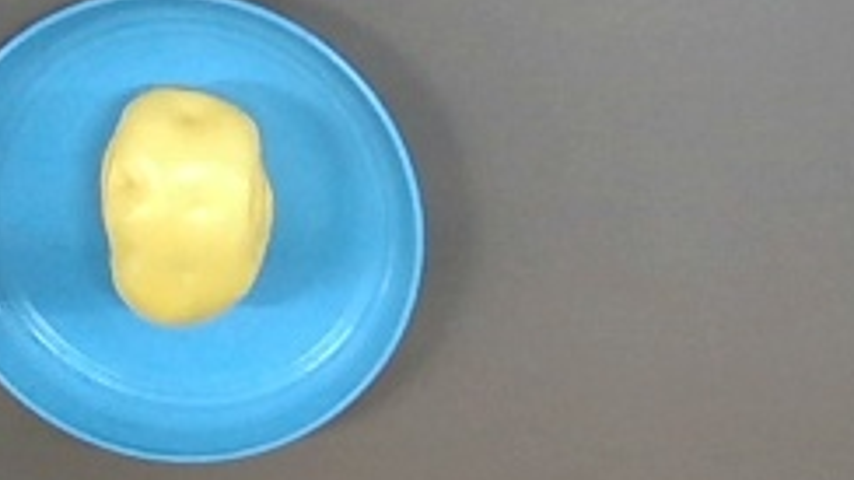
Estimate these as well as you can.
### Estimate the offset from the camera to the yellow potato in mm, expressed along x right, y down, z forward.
(-93, -16, 501)

